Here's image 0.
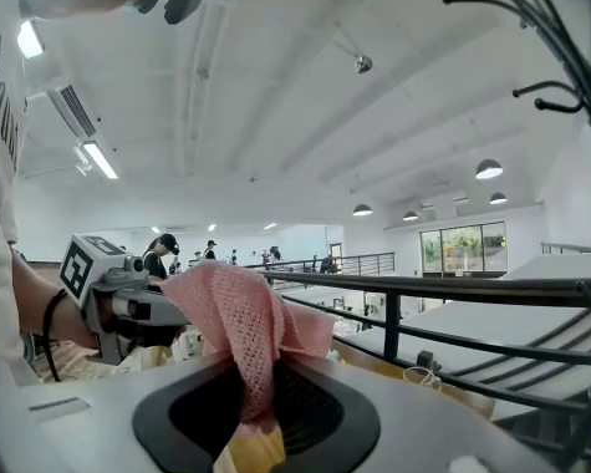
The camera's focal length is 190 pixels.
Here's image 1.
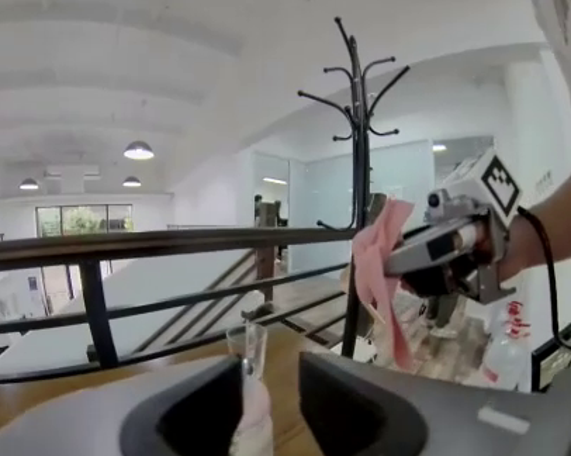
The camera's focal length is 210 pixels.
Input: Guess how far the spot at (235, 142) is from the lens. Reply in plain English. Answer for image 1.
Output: I'd say 2.99 metres.
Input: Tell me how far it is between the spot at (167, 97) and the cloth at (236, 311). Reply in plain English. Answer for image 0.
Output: Around 3.45 metres, point to point.
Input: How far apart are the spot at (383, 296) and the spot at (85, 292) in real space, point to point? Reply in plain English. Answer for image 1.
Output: Somewhere around 0.71 metres.
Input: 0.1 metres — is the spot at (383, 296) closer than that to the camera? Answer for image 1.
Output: No.
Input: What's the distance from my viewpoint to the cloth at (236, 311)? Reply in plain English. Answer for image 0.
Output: 0.09 metres from the camera.
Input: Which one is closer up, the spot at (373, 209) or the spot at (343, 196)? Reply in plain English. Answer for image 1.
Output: the spot at (373, 209)
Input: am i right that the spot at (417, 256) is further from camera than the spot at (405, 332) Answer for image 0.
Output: Yes.
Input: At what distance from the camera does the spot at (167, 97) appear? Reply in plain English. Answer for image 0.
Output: Maybe 2.10 metres.
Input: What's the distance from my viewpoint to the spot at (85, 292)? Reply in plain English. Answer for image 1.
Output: Somewhere near 0.43 metres.
